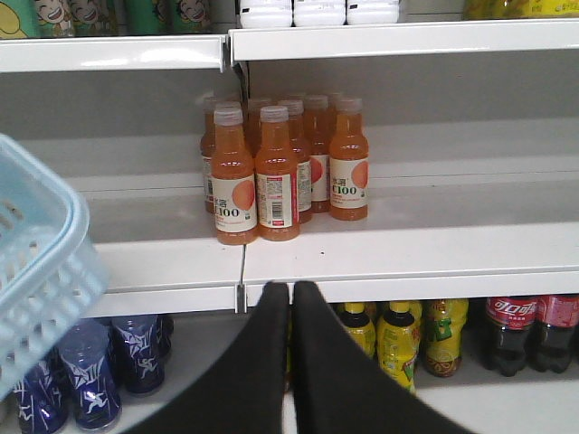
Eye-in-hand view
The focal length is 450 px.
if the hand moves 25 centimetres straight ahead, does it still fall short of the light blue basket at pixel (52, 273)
No

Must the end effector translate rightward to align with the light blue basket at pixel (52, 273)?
No

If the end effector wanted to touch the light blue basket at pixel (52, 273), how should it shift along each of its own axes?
17.3 centimetres to the left / 9.9 centimetres down / 19.6 centimetres forward

